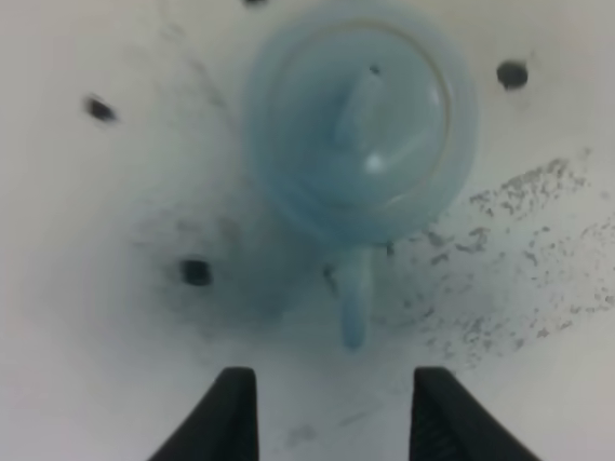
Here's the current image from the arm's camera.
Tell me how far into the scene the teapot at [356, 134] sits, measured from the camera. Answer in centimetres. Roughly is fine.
Maybe 24 centimetres.
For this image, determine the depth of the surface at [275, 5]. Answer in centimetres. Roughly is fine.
Estimated at 24 centimetres.
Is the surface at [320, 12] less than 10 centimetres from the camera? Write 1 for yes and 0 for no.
0
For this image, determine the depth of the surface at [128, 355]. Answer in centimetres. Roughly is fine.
The camera is 26 centimetres from the surface at [128, 355].
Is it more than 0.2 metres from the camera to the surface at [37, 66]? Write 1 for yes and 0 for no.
1
